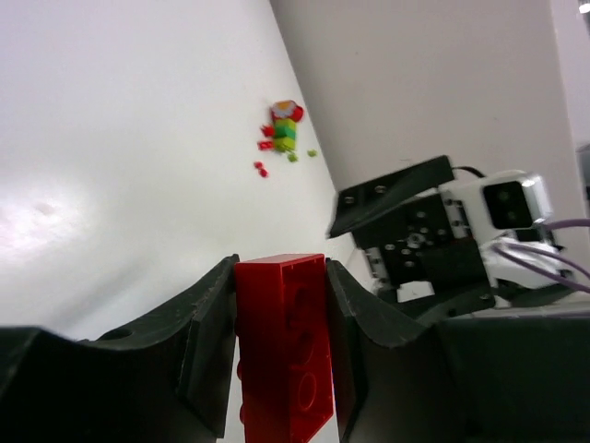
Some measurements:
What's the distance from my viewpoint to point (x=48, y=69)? Roughly 35.8 centimeters from the viewpoint.
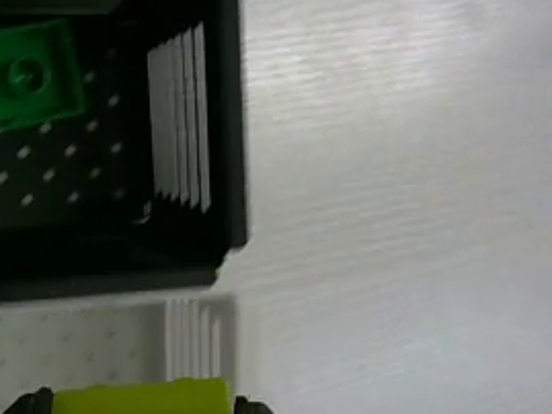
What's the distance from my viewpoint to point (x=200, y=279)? Roughly 21.0 centimeters from the viewpoint.
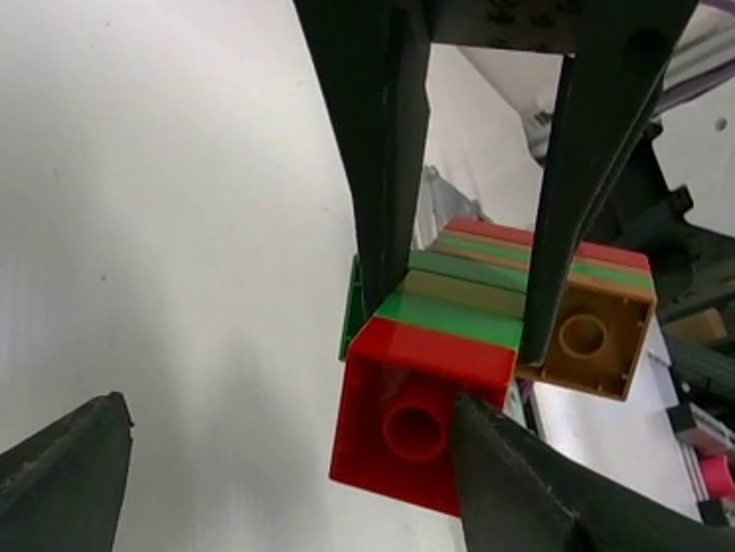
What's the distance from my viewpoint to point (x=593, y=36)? Roughly 14.1 centimeters from the viewpoint.
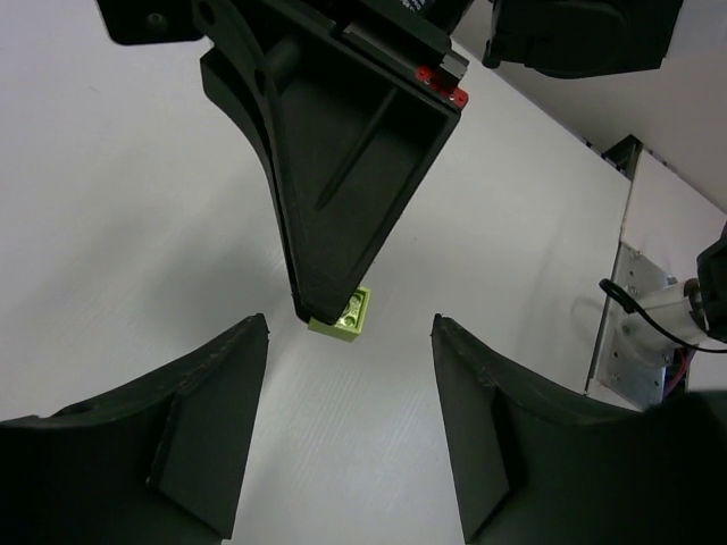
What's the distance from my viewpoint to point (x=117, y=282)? Roughly 33.5 centimeters from the viewpoint.
